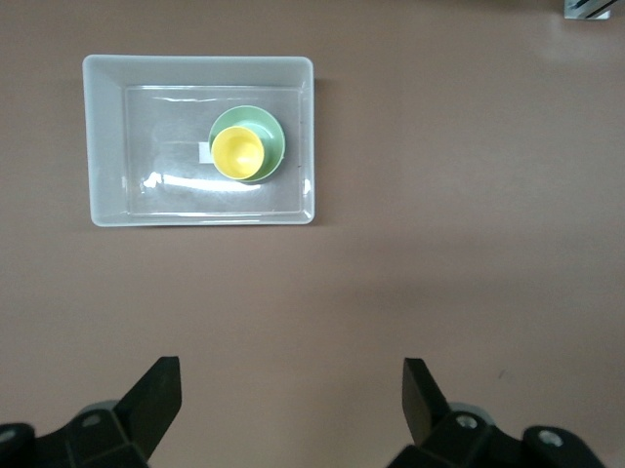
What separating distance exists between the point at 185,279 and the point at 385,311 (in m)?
0.358

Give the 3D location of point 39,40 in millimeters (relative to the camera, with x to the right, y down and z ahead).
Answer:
(-447, -321, 609)

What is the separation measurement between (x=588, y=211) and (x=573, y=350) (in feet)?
0.872

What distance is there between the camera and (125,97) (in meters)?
0.623

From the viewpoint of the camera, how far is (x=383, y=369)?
0.691 m

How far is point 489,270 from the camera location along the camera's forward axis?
2.262 ft

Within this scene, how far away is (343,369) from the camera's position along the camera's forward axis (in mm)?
686

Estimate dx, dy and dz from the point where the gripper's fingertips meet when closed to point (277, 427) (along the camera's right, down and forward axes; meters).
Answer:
(-0.059, 0.284, 0.523)

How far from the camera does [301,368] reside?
2.233 feet

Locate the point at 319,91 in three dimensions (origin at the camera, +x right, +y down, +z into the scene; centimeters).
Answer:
(0.7, -25.2, 64.6)

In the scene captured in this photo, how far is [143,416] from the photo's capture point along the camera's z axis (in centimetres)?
11.9

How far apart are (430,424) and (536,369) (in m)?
0.735

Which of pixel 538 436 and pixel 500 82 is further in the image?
pixel 500 82

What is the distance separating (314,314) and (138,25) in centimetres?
56.9

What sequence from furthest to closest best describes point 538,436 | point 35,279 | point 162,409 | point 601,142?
point 601,142, point 35,279, point 162,409, point 538,436

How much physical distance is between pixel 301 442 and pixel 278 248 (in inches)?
14.25

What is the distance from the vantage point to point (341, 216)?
0.664 metres

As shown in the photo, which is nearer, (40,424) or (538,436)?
(538,436)

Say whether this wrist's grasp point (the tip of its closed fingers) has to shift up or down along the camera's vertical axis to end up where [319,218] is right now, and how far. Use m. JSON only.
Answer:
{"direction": "up", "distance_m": 0.096}

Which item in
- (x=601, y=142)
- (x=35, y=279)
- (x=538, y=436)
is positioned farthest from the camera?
(x=601, y=142)

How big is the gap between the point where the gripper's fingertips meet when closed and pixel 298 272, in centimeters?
50.2

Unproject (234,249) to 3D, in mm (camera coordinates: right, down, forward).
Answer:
(-140, 19, 656)

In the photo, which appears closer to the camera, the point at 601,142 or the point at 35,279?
the point at 35,279

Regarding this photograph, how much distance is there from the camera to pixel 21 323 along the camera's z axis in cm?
64.2

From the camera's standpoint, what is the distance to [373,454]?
70.4cm

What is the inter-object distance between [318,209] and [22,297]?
1.728 feet

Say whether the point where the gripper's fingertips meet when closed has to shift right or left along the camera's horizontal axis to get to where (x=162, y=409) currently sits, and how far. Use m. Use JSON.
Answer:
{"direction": "left", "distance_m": 0.045}
